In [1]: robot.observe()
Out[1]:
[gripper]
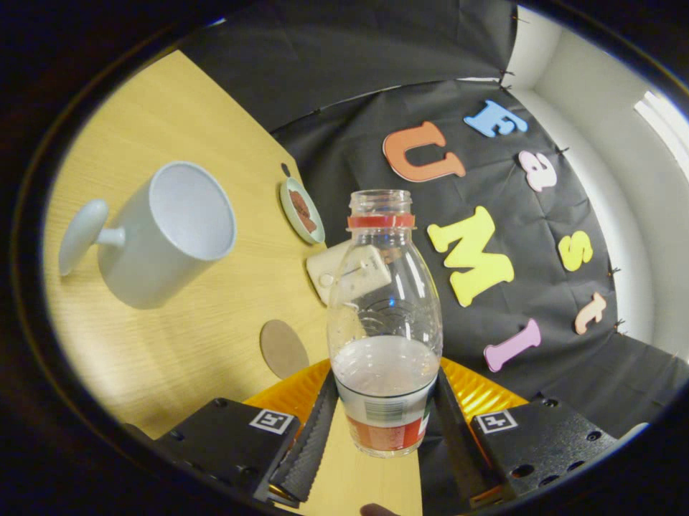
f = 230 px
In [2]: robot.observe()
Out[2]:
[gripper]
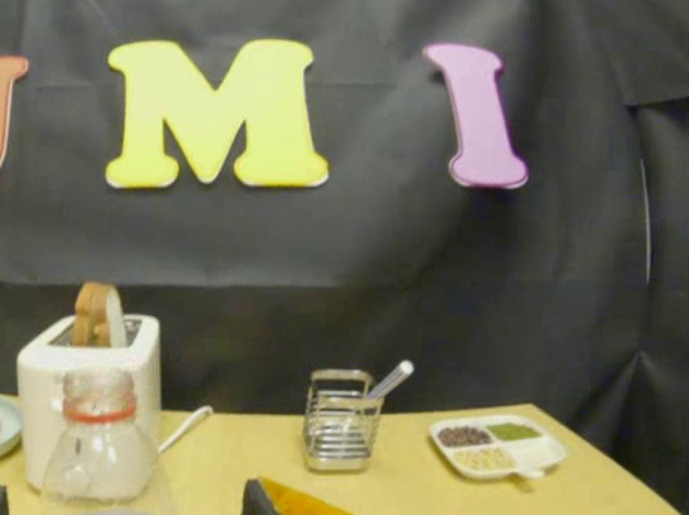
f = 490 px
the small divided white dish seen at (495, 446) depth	53.3 cm
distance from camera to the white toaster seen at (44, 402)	34.9 cm
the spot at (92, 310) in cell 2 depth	43.4 cm
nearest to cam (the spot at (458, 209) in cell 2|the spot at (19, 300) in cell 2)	the spot at (19, 300) in cell 2
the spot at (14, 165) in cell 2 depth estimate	65.9 cm
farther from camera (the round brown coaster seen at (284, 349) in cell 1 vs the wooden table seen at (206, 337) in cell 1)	the round brown coaster
